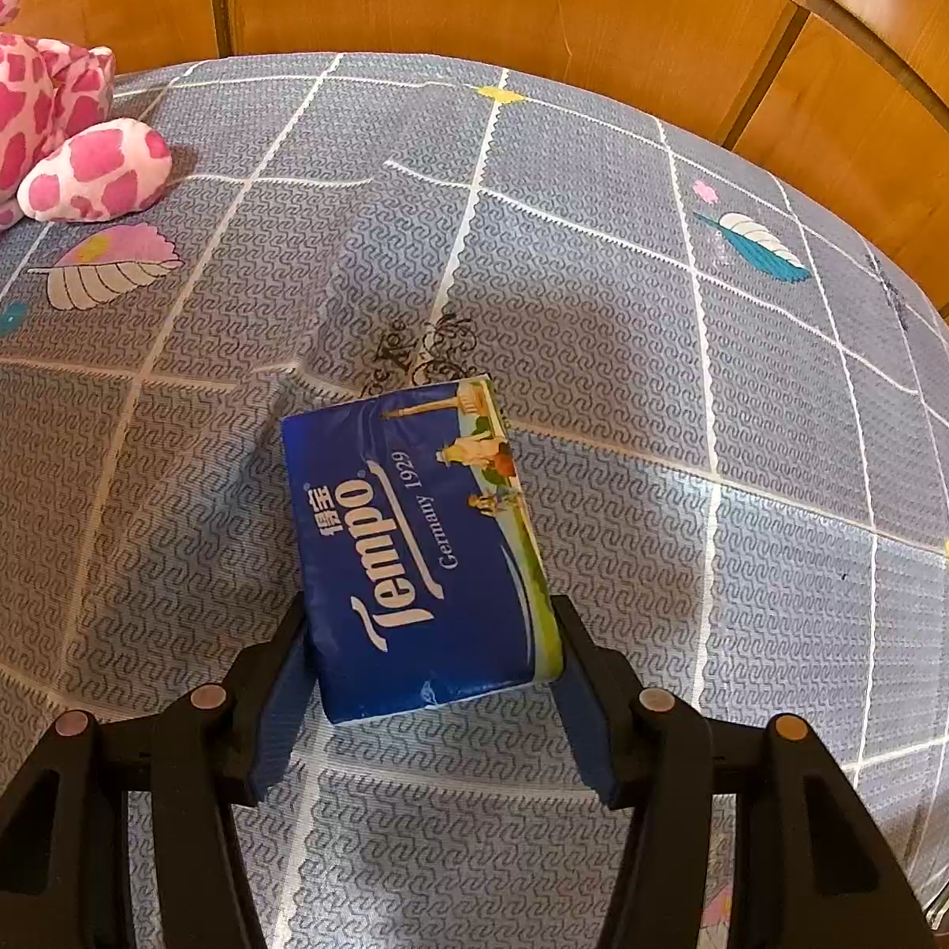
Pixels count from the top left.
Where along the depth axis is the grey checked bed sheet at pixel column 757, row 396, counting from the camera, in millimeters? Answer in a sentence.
The estimated depth of the grey checked bed sheet at pixel column 757, row 396 from the camera is 163 mm.
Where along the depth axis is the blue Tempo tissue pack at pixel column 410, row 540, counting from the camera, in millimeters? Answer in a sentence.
The estimated depth of the blue Tempo tissue pack at pixel column 410, row 540 from the camera is 101 mm.
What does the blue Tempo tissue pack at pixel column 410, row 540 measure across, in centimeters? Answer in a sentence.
From the image, the width of the blue Tempo tissue pack at pixel column 410, row 540 is estimated at 5.0 cm.
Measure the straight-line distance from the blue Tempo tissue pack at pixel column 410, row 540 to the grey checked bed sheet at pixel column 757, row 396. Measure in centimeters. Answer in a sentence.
The blue Tempo tissue pack at pixel column 410, row 540 and the grey checked bed sheet at pixel column 757, row 396 are 15.6 cm apart.
